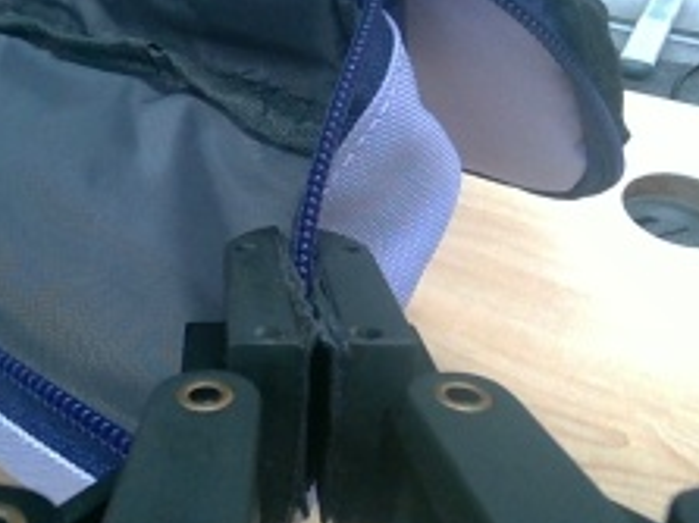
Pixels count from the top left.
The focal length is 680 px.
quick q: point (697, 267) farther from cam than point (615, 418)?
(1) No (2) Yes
(2)

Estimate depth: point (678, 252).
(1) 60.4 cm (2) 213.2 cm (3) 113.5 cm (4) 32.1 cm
(4)

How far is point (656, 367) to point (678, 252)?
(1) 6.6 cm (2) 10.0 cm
(1)

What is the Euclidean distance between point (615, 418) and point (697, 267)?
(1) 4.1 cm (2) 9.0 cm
(2)

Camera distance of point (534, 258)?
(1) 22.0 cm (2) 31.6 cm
(2)

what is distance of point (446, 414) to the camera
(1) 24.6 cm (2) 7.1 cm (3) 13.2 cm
(2)

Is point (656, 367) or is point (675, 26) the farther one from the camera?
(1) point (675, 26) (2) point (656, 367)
(1)

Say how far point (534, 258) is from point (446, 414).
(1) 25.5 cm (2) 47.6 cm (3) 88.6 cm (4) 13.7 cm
(1)

